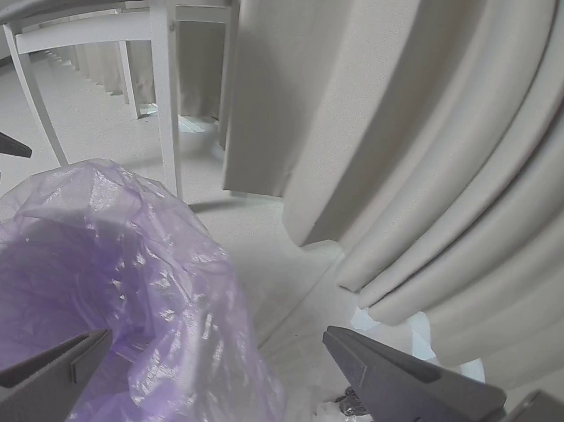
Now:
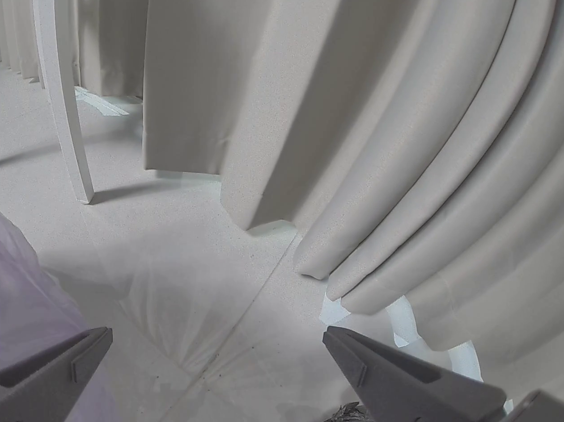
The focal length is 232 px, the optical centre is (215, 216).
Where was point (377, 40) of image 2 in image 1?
[413, 113]
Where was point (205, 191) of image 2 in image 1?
[269, 210]
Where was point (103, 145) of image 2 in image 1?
[186, 163]
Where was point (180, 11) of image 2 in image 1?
[260, 75]
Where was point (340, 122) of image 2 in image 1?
[380, 173]
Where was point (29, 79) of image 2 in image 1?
[110, 91]
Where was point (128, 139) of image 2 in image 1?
[206, 158]
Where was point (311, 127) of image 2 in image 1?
[356, 178]
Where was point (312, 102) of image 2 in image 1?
[357, 162]
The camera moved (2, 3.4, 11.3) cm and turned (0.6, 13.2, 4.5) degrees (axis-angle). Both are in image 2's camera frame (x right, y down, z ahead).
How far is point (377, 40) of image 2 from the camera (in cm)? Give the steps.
Match in image 1: (413, 113)
Lens distortion: too large to triangulate
Estimated depth: about 17.6 cm
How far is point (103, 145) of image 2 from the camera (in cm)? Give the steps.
Match in image 1: (186, 163)
Lens distortion: too large to triangulate
Estimated depth: about 49.5 cm
